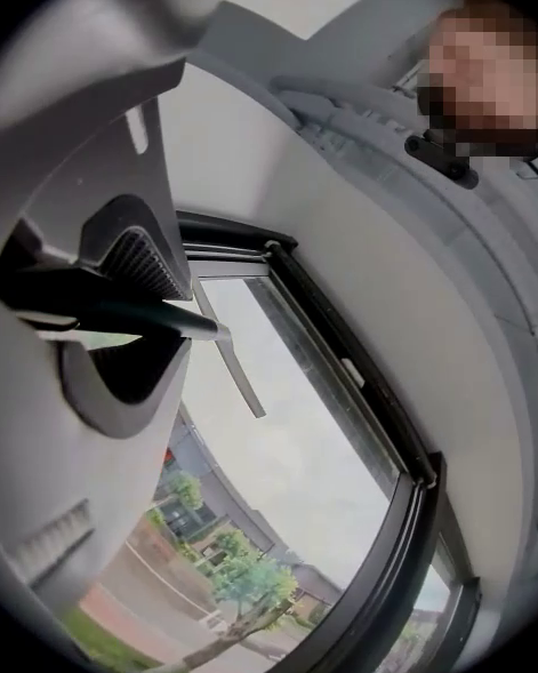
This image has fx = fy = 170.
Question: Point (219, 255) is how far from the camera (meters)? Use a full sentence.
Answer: The depth of point (219, 255) is 0.356 m.

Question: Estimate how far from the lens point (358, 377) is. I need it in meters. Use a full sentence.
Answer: Point (358, 377) appears at a camera distance of 0.358 m.

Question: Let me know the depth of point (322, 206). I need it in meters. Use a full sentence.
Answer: The camera's distance to point (322, 206) comes out to 0.435 m.

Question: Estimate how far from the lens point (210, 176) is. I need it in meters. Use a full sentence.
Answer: Point (210, 176) sits 0.247 m from the camera.

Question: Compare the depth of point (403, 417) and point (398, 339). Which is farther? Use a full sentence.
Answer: In this photo, of point (403, 417) and point (398, 339), the more distant one is point (398, 339).

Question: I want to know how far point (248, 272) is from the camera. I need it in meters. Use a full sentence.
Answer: The distance from the camera to point (248, 272) is 0.465 m.

